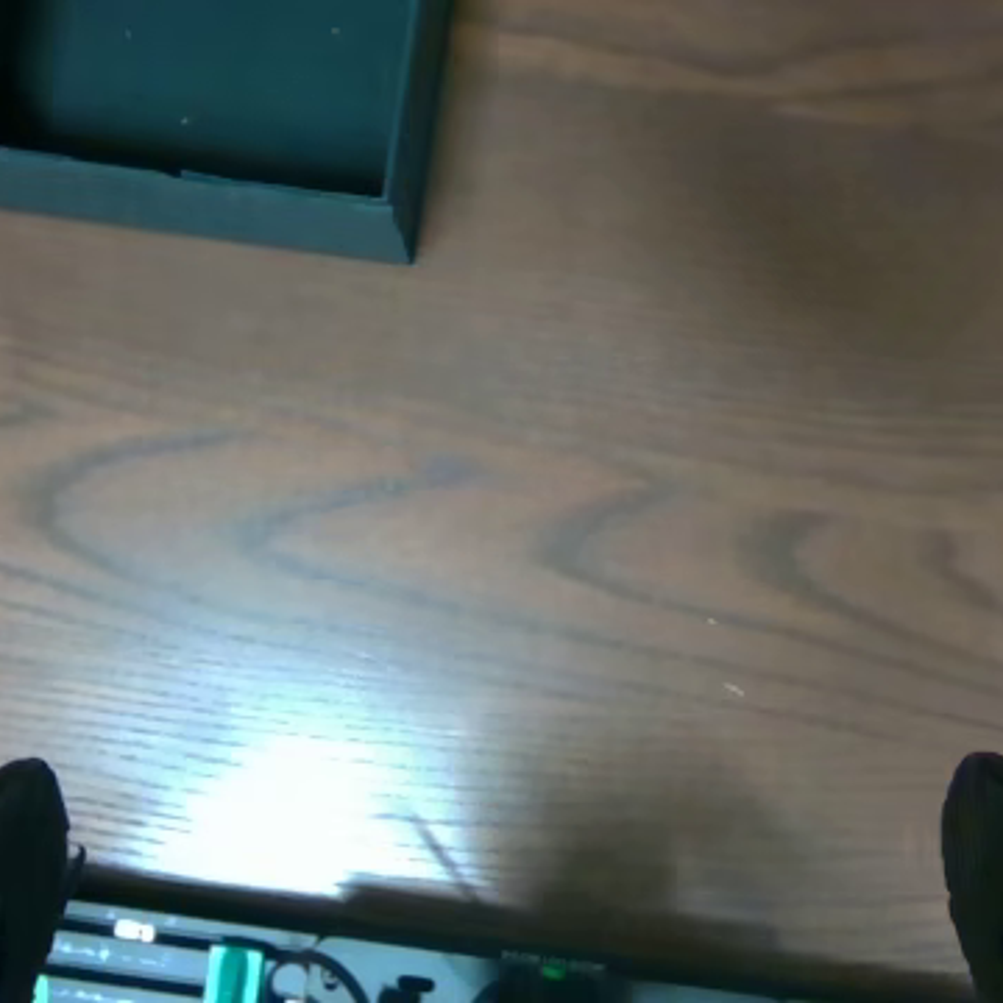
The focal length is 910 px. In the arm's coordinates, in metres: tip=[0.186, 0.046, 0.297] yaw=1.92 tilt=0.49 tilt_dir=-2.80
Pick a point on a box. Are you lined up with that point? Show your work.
Box: pixel (185, 115)
Spot straight below the gripper: (492, 618)
Gap right in the image ≈ -0.142 m
Gap up in the image ≈ 0.229 m
Image right, in the arm's axes = (cos(yaw), sin(yaw)) = (cos(1.92), sin(1.92)) = (-0.342, 0.940)
Image up, in the arm's axes = (-sin(yaw), cos(yaw)) = (-0.940, -0.342)
Move = gap right * image right + gap up * image up = -0.142 * (-0.342, 0.940) + 0.229 * (-0.940, -0.342) = (-0.167, -0.212) m
Goal = tip + move = (0.186, 0.046) + (-0.167, -0.212) = (0.019, -0.166) m
Distance to move = sqrt((-0.167)^2 + (-0.212)^2) = 0.270 m
Lined up (within 0.02 m)? 0.270 >= 0.02, so no
